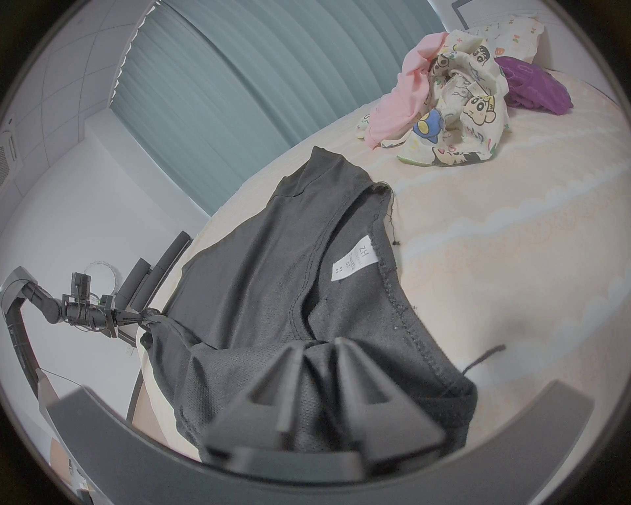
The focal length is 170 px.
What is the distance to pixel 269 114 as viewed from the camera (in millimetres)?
1215

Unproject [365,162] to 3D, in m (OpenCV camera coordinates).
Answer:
(0.072, -0.128, 0.220)

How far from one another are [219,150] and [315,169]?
1930mm

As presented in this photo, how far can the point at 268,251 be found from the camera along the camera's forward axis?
20.5 cm

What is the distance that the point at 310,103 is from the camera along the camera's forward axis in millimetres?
1106

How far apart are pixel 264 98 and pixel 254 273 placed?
1654 mm

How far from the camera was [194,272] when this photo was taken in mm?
372

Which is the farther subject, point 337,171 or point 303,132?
point 303,132

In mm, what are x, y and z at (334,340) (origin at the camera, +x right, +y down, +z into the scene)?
(10, 45, 81)

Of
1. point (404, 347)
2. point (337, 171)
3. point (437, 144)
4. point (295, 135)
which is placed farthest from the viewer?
point (295, 135)

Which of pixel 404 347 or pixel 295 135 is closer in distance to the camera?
pixel 404 347

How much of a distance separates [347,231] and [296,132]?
1.585m

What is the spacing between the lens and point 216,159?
1638mm

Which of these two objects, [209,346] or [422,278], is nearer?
[422,278]

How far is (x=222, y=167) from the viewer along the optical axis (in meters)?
1.723

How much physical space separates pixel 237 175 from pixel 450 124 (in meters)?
2.113

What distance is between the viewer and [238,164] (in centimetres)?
166.6

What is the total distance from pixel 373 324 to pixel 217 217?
1.046 m

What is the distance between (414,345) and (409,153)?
0.175 metres

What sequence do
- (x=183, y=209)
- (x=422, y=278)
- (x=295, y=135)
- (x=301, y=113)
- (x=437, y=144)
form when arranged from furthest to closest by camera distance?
(x=183, y=209) > (x=295, y=135) > (x=301, y=113) > (x=437, y=144) > (x=422, y=278)

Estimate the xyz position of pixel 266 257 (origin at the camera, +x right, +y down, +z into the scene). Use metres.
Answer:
(-0.058, 0.006, 0.199)

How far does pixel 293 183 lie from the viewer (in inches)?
11.86

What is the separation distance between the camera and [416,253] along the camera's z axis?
0.321ft
